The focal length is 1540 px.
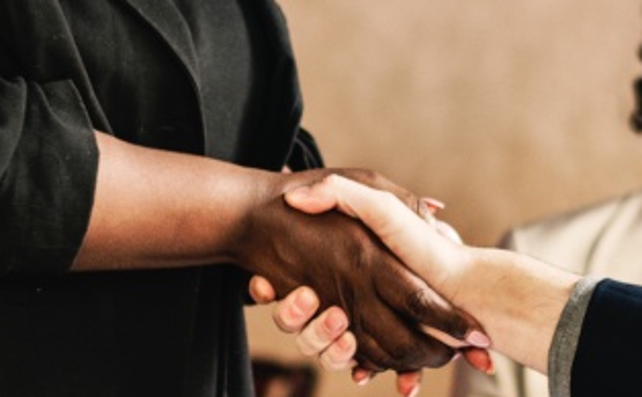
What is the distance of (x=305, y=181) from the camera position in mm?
1297

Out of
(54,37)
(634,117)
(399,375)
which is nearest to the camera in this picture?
(54,37)

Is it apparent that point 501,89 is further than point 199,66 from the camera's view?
Yes

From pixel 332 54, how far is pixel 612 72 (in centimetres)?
41

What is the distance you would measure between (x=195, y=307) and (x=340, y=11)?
3.70ft

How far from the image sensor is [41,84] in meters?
1.14

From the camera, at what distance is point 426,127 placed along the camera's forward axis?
7.30ft

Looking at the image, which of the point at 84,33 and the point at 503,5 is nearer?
the point at 84,33

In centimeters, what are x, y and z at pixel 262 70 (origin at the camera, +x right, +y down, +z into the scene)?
(-5, -11, 133)

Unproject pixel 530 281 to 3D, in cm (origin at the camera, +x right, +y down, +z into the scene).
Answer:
(18, 7, 134)

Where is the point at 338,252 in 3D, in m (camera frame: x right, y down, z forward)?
(0.02, 0.05, 1.35)

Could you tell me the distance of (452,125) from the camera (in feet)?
7.23

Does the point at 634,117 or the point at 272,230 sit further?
the point at 634,117

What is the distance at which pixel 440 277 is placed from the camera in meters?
1.40

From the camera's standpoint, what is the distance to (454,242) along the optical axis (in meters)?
1.44

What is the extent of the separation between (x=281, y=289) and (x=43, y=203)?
298 millimetres

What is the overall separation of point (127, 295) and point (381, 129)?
1096 mm

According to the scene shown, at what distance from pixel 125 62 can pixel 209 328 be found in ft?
0.73

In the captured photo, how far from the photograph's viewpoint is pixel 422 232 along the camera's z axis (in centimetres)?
139

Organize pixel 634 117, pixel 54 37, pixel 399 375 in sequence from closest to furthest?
pixel 54 37, pixel 399 375, pixel 634 117

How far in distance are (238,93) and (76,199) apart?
230mm

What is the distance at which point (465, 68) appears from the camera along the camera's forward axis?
7.21ft

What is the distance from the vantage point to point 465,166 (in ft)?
7.21
